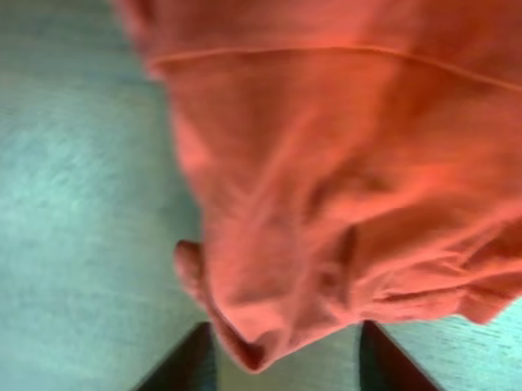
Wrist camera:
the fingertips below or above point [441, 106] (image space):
below
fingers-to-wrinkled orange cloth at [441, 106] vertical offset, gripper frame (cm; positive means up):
4
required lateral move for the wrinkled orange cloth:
right
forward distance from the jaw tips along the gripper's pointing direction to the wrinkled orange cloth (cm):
4
